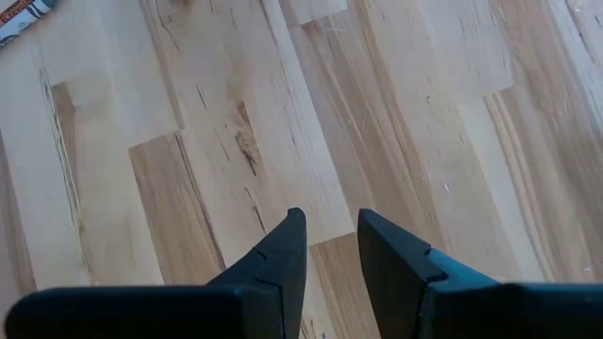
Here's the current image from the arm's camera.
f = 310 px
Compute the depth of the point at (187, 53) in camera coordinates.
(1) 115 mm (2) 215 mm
(2) 215 mm

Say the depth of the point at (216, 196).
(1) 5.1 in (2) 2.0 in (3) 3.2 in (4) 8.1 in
(4) 8.1 in

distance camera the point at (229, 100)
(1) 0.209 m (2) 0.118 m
(1) 0.209 m

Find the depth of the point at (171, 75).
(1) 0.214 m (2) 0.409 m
(1) 0.214 m

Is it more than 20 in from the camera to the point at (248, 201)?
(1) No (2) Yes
(1) No

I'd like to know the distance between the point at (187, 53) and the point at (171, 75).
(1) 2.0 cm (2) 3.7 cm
(1) 2.0 cm

